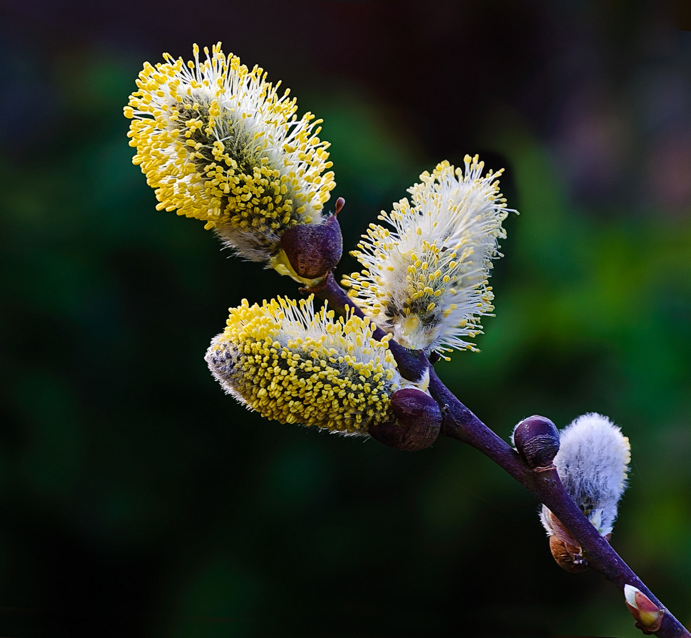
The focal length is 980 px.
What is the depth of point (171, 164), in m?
0.110
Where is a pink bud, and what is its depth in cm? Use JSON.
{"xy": [642, 609], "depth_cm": 11.1}
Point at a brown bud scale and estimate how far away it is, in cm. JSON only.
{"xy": [409, 421], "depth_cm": 10.7}
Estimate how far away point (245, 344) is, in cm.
10.6
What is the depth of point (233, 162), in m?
0.107
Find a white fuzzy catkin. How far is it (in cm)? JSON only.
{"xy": [593, 469], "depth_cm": 12.4}
